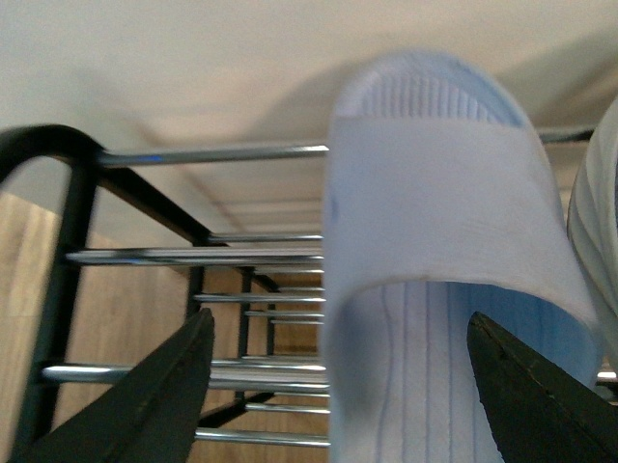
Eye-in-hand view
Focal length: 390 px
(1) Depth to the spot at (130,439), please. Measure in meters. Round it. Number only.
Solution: 0.06
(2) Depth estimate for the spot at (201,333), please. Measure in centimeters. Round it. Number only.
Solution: 9
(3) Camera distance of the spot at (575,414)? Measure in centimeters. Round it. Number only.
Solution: 7
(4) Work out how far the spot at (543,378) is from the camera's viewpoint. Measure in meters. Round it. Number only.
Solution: 0.07
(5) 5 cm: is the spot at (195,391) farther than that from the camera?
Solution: yes
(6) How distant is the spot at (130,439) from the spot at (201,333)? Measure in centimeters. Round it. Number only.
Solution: 3
